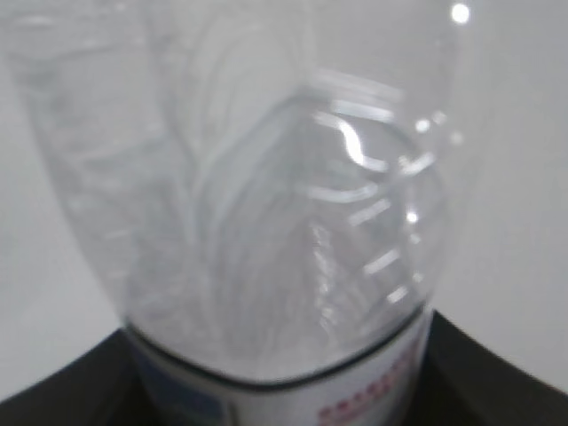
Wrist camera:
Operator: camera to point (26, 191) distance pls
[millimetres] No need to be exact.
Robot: 329mm
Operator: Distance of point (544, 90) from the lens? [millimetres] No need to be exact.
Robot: 313mm
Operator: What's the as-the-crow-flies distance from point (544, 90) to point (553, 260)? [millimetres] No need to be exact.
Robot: 121mm
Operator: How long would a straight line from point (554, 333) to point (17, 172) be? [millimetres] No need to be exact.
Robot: 381mm
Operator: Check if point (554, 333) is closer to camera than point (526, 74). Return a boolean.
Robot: true
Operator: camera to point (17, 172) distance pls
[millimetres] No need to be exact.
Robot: 320mm
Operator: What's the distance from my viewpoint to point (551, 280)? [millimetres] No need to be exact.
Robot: 281mm
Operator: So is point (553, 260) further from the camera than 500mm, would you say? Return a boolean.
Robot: false
